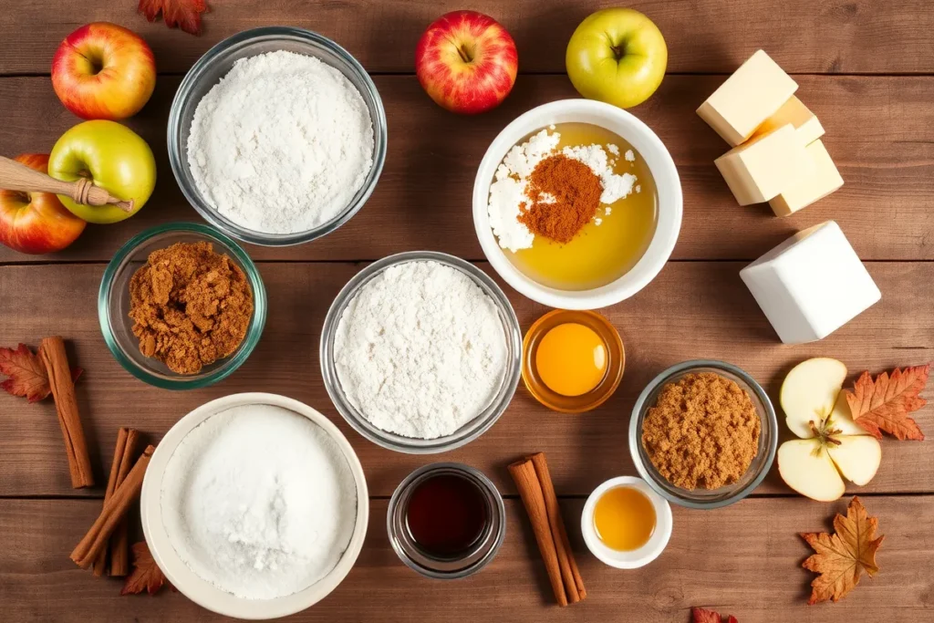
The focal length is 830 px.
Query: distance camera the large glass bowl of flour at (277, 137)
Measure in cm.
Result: About 59.1 cm.
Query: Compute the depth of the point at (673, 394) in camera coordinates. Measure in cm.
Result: About 61.5 cm.
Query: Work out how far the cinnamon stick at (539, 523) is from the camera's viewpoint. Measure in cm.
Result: 63.4 cm or so.
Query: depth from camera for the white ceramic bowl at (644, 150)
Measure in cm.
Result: The depth is 62.9 cm.
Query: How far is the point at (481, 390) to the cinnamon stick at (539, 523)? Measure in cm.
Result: Around 11.4 cm.
